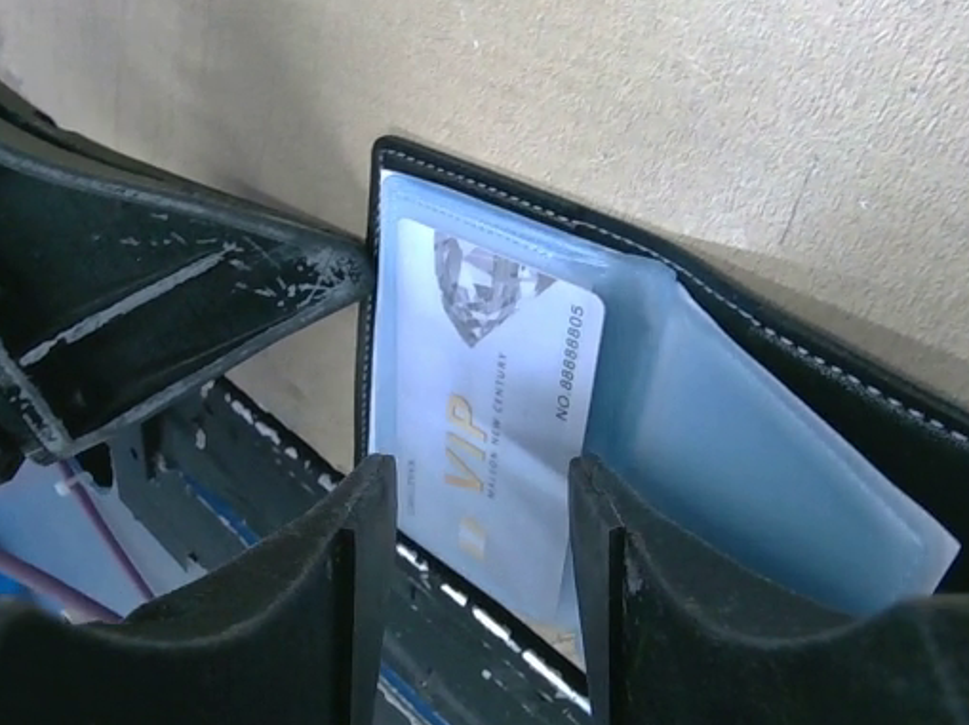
> What depth does the camera see the card holder at (x=815, y=467) at?
0.125 meters
> Which way to the card holder at (x=815, y=467) from the tool tip, left or right?
right
